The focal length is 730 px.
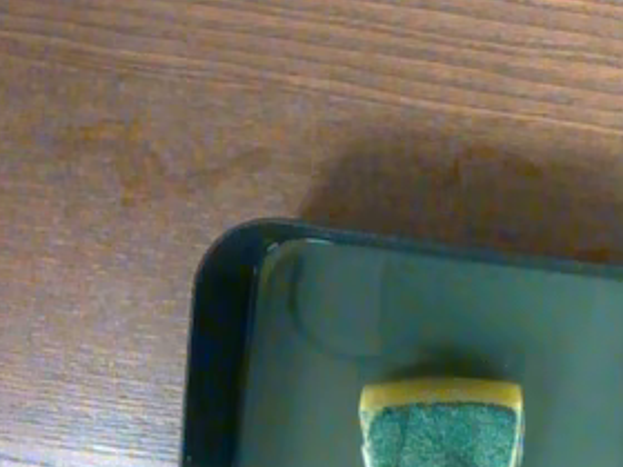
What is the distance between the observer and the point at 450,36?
0.259 metres

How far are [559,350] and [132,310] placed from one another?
0.161 meters

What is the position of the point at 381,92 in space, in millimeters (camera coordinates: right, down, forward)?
(26, -51, 266)

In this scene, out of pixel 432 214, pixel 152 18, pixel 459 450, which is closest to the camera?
pixel 459 450

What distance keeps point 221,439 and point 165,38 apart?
0.482ft

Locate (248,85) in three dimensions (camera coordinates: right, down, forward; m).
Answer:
(-0.022, -0.054, 0.278)

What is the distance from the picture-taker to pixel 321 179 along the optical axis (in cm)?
27.3

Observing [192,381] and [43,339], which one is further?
[43,339]

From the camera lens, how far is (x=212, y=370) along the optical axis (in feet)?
0.838

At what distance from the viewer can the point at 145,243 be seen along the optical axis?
29.0 cm

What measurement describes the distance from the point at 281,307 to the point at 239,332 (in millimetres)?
17

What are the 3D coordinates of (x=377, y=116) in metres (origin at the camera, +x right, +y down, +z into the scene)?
(0.025, -0.043, 0.267)

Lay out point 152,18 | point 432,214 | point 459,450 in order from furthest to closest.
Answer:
1. point 152,18
2. point 432,214
3. point 459,450

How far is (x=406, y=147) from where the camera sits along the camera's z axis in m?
0.265

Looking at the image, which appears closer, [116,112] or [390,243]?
[390,243]

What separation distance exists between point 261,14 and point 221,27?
0.051 feet

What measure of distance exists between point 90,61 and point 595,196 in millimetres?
193

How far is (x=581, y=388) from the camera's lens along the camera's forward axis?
9.78 inches

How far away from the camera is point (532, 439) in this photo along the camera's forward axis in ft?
0.832

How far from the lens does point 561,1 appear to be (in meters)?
0.249

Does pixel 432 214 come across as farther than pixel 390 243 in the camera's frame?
Yes

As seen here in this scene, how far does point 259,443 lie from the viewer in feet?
0.910

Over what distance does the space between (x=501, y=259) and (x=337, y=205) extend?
0.226ft
